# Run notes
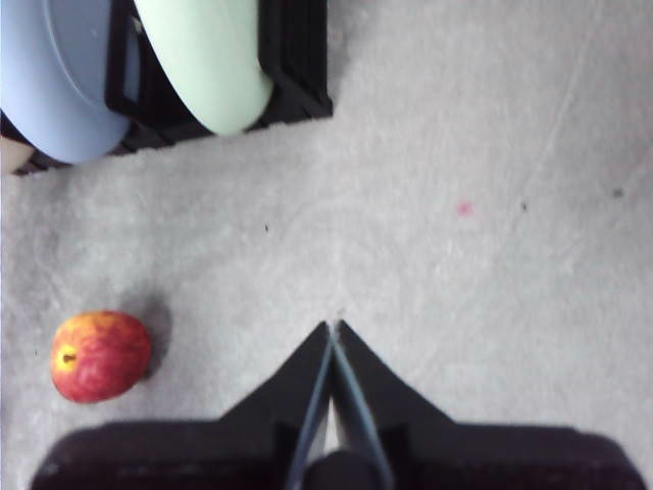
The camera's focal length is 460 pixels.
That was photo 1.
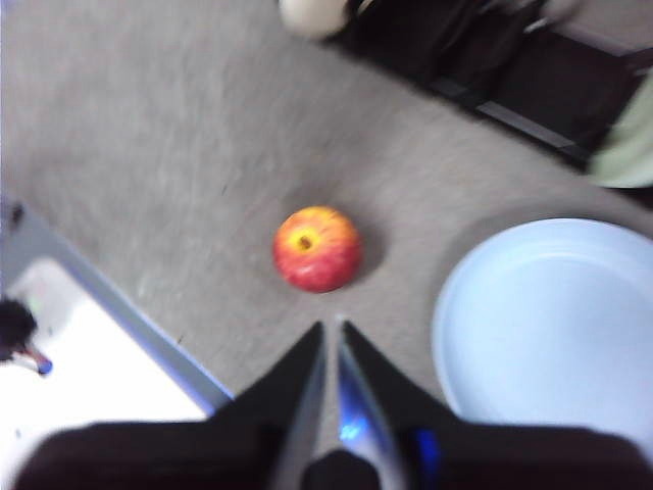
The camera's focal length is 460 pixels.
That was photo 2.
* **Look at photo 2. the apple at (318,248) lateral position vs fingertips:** left by 13 mm
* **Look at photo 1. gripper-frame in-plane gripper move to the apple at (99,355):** left by 185 mm, down by 142 mm
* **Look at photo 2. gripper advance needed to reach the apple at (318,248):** 227 mm
